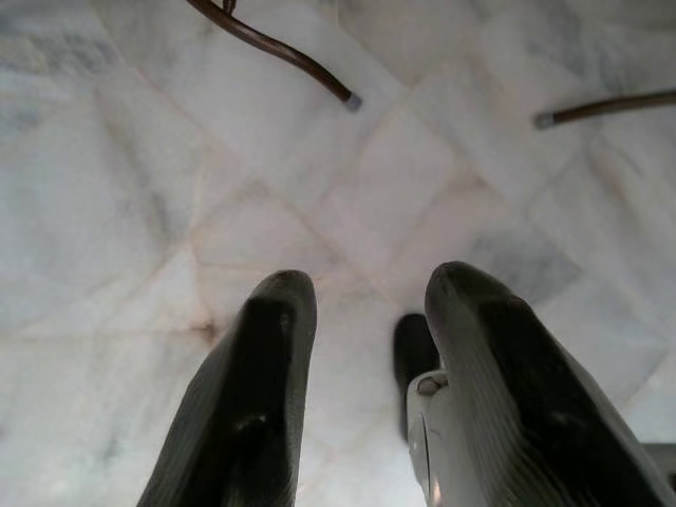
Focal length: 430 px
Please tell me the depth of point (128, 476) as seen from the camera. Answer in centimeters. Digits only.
62.5
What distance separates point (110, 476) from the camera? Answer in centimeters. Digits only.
62.4
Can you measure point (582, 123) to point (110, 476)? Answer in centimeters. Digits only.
99.9
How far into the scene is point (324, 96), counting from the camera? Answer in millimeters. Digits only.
740
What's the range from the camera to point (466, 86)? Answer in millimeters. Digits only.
783
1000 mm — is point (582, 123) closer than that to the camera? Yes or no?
Yes.
